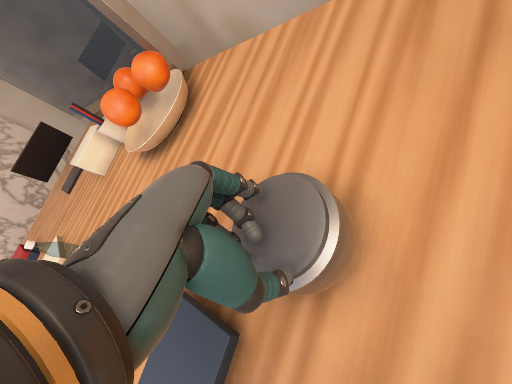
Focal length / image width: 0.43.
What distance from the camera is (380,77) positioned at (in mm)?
283

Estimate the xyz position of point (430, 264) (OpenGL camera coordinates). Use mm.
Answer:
(142, -59, -187)

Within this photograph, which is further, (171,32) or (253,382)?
(171,32)

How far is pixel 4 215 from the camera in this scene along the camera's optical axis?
1.89 m

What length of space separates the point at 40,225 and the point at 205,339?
1.42m

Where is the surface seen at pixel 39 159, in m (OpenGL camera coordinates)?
(-1.032, 0.155, -1.101)

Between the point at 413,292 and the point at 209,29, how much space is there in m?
0.80

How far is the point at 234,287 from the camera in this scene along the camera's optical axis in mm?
105

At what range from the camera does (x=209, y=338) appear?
25.8 cm

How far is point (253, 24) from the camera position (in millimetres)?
623

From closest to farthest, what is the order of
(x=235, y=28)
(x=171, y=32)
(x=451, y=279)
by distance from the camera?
(x=451, y=279), (x=235, y=28), (x=171, y=32)

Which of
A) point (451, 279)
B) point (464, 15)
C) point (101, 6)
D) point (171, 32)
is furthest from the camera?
point (171, 32)

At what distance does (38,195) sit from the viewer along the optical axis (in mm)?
2023

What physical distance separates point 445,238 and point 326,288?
0.346ft

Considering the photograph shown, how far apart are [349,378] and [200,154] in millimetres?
416

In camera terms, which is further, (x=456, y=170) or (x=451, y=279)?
(x=456, y=170)

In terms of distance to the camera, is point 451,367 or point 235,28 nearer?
point 451,367

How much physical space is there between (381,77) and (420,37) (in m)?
0.06

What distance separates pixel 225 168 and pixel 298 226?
0.24 metres

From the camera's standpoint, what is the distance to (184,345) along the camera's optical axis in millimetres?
277

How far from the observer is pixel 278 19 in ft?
1.92

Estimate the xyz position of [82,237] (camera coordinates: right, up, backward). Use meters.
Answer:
(-0.548, -0.144, -0.729)

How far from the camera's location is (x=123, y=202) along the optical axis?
633 millimetres
